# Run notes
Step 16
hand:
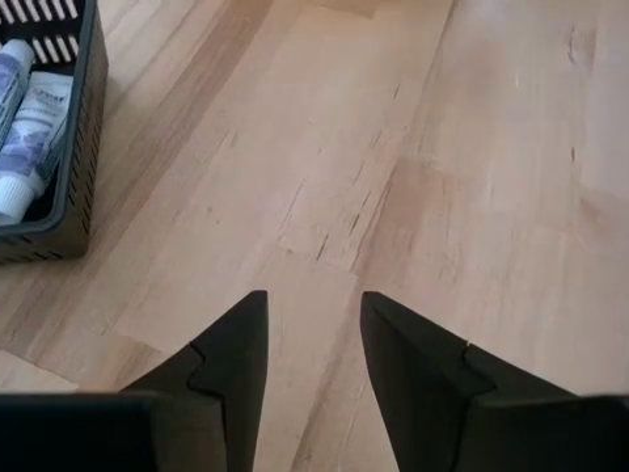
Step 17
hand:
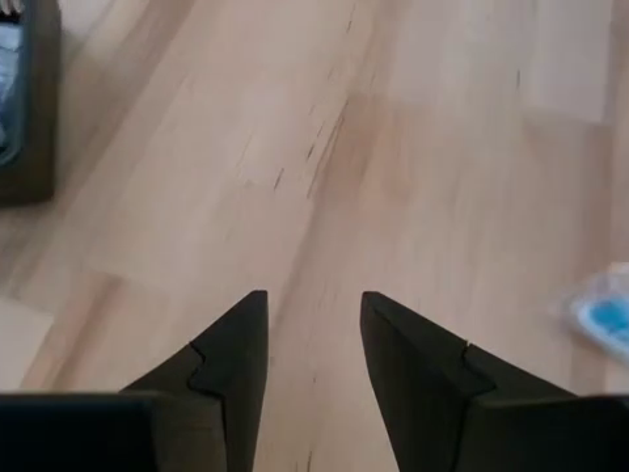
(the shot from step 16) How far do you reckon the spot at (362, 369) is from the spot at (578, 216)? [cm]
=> 13.7 centimeters.
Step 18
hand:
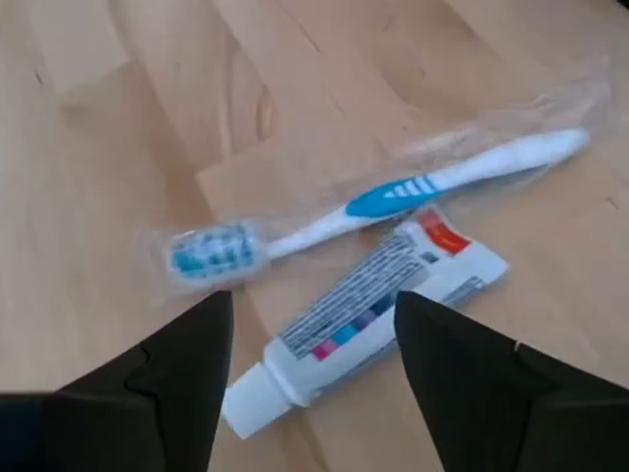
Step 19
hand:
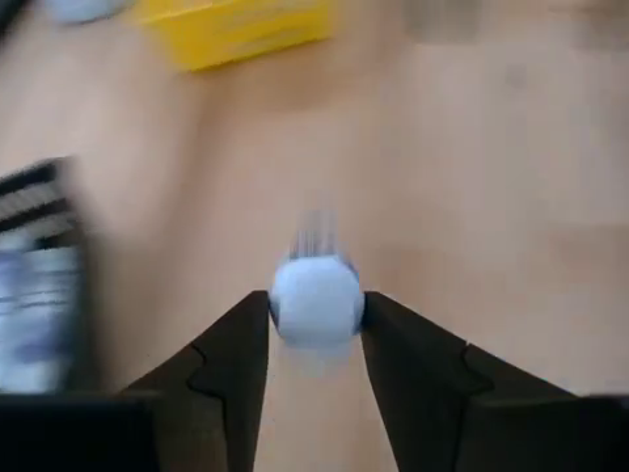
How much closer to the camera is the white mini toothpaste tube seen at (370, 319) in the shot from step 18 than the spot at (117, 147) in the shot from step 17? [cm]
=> 7.9 centimeters.
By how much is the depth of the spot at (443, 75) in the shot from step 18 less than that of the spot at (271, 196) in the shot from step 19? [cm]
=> 8.0 centimeters.
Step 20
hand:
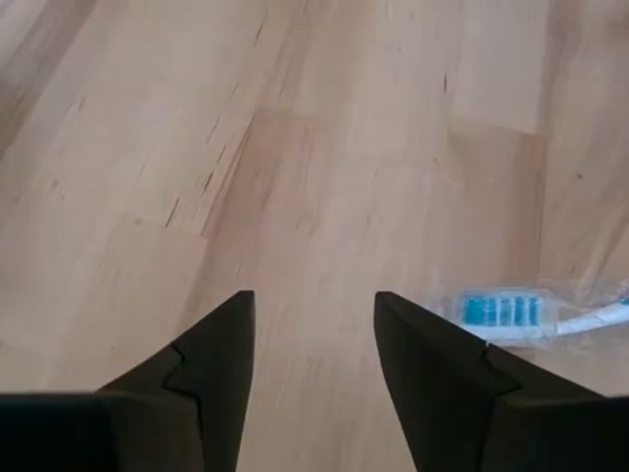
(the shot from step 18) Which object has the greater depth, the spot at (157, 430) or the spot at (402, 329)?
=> The spot at (402, 329).
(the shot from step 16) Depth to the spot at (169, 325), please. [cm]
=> 18.2 centimeters.
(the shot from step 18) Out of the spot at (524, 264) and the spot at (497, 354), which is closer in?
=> The spot at (497, 354).
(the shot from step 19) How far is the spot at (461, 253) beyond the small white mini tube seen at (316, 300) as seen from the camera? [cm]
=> 13.3 centimeters.
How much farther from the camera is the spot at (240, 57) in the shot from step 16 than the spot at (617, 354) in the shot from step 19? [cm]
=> 6.0 centimeters.
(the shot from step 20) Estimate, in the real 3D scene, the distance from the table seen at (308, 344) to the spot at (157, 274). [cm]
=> 7.0 centimeters.
